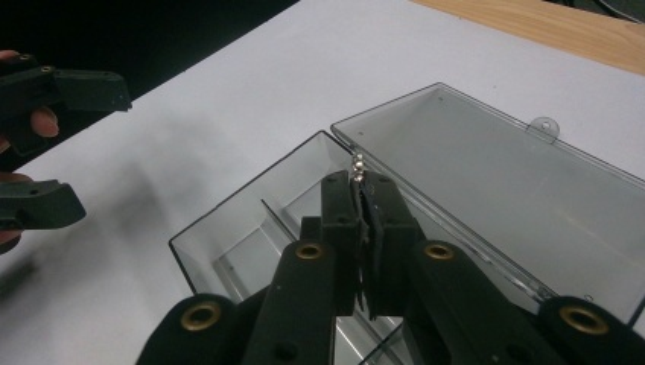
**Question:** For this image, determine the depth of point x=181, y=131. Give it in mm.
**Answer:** roughly 330 millimeters

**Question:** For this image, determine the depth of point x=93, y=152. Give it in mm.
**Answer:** roughly 343 millimeters

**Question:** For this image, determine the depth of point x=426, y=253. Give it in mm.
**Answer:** roughly 71 millimeters

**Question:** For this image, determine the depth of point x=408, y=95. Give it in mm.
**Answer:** roughly 291 millimeters

